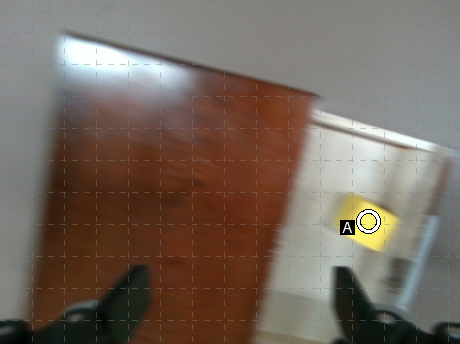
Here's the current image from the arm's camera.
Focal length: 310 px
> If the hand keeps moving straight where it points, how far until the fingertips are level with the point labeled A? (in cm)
23.3 centimeters
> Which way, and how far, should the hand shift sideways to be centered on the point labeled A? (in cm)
14.8 centimeters right
